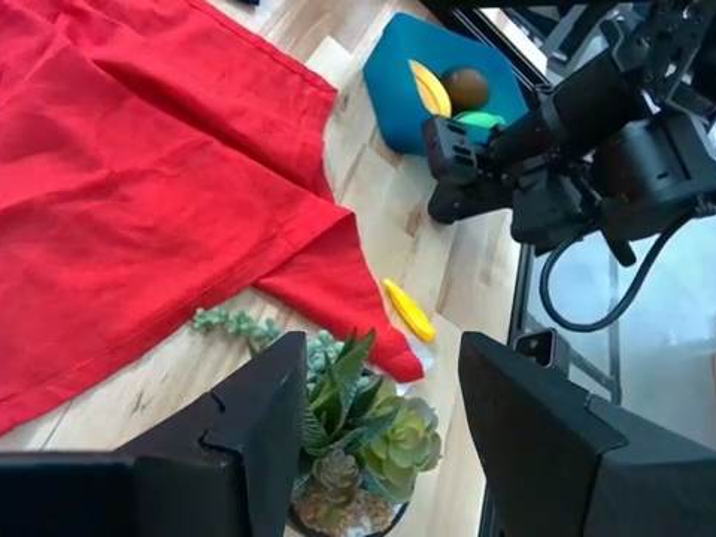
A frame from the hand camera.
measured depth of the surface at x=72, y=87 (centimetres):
31
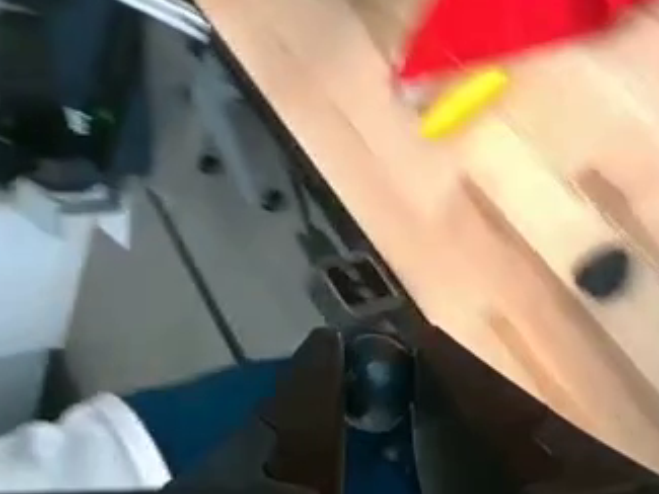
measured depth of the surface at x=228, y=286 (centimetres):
236
